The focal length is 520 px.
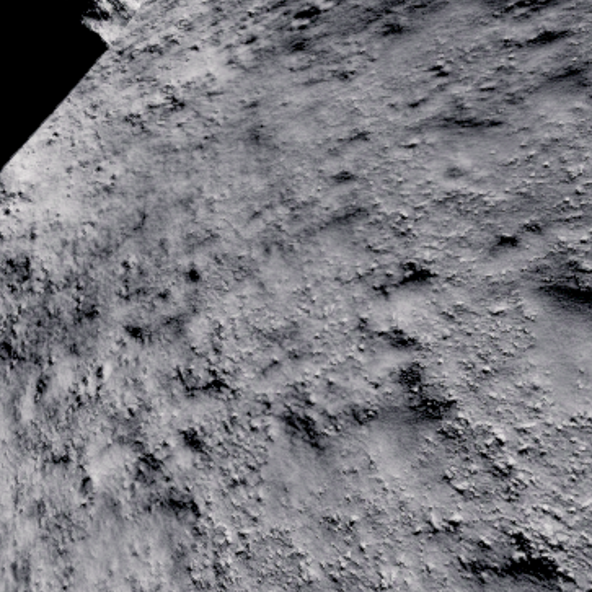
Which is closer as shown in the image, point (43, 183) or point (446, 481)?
point (446, 481)

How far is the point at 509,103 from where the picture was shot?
8.78 m

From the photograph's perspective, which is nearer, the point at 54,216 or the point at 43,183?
the point at 54,216

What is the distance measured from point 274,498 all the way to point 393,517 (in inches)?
74.8

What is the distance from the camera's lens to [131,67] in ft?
76.3

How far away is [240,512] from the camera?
7.77 metres

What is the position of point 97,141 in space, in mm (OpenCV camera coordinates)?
(-8042, -6242, 20489)

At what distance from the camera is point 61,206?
18.9m

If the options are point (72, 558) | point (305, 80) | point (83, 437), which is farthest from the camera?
point (305, 80)

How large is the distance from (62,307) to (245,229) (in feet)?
22.0

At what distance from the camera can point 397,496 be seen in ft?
21.4

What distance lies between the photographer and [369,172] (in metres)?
10.1

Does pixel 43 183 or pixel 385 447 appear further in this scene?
pixel 43 183

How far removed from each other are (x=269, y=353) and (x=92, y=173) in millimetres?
13366

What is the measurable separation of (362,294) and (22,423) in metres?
9.47

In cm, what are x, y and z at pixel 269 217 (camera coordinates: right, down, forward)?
(-60, -172, 1136)

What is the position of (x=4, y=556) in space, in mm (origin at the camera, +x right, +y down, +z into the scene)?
(-5928, 5269, 10311)

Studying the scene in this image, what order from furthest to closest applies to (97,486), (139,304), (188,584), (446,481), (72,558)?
(139,304) > (97,486) > (72,558) > (188,584) > (446,481)

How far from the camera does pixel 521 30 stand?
31.2 ft

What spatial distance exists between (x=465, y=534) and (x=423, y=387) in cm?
187

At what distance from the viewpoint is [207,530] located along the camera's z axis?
7.92 metres

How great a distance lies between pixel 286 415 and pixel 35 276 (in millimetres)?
12497

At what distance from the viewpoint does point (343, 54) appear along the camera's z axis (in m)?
13.0
